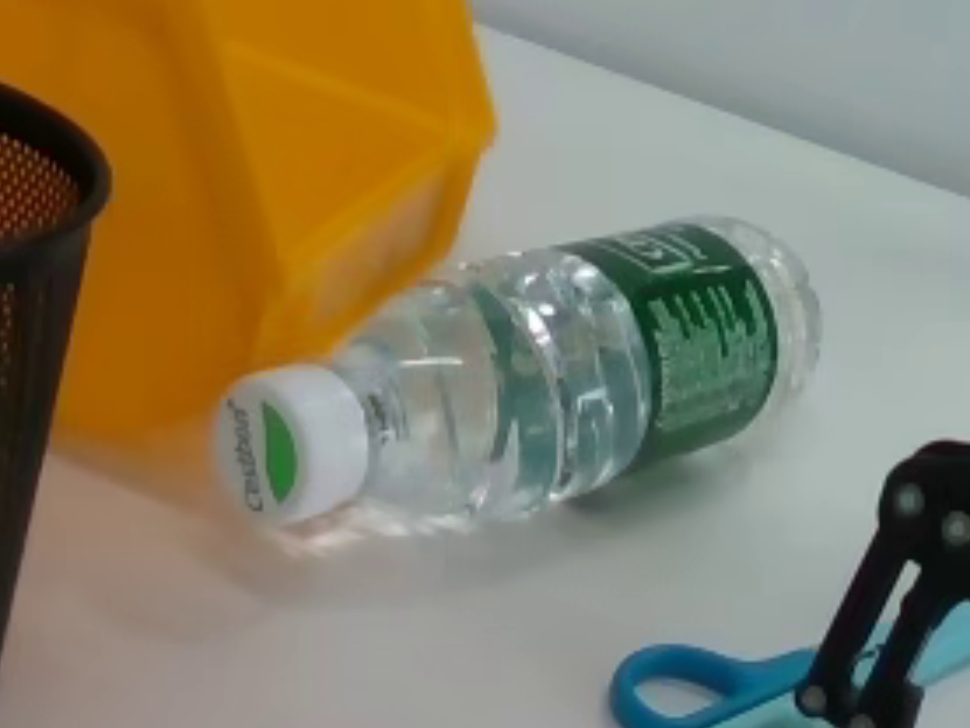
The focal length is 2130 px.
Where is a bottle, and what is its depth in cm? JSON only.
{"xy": [523, 379], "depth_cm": 47.6}
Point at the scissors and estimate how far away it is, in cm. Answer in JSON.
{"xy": [758, 715], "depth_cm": 44.7}
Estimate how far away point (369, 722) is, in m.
0.418
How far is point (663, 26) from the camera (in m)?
0.863
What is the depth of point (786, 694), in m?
0.458
